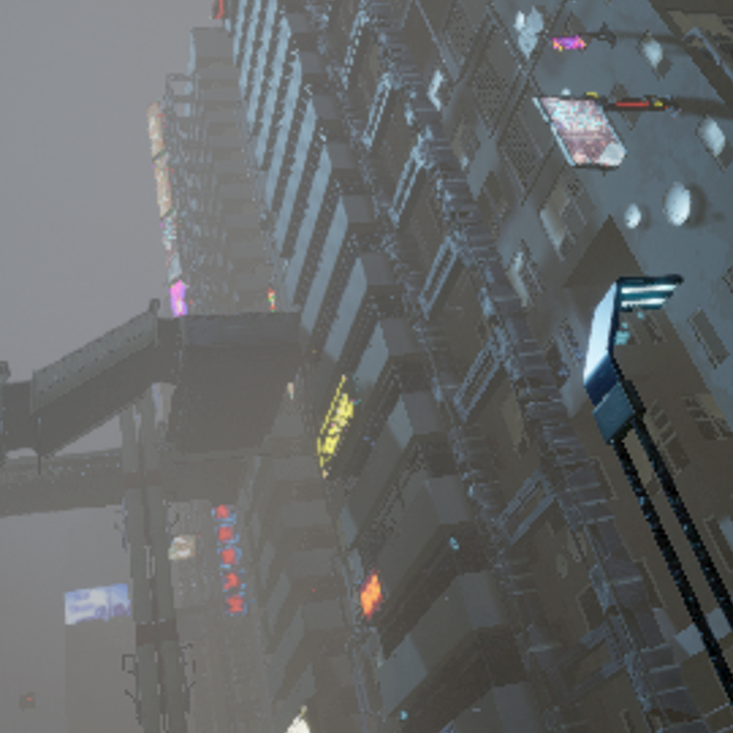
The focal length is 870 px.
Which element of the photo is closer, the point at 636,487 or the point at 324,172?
the point at 636,487

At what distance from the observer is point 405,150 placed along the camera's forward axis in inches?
1355

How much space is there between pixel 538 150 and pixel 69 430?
25428mm

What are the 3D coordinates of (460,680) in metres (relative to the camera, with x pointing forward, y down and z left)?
(26.79, 8.92, -2.70)

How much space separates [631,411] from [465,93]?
2465 centimetres

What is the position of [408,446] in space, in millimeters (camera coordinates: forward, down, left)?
(28499, 2395, -1330)

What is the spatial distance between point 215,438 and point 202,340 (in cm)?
1010

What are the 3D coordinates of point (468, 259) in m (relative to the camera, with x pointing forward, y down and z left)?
(25.06, -3.23, -2.94)

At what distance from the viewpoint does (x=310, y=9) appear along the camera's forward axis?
1495 inches

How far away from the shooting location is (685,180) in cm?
1944

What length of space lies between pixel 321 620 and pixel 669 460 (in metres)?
31.1

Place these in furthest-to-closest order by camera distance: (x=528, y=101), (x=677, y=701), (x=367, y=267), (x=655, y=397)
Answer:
(x=367, y=267) > (x=528, y=101) > (x=655, y=397) > (x=677, y=701)

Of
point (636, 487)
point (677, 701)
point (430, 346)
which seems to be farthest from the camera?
point (430, 346)

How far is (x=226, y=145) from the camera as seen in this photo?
6991 centimetres

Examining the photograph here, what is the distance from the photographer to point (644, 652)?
19.5 meters

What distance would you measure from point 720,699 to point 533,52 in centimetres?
1722

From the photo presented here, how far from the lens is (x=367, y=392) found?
31624 millimetres

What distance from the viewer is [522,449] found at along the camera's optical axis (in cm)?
2780

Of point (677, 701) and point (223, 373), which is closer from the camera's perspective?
point (677, 701)

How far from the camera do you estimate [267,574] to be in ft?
191

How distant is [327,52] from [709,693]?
2753 centimetres

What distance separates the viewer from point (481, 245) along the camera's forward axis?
25.3m

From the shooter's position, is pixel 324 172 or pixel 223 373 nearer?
pixel 324 172
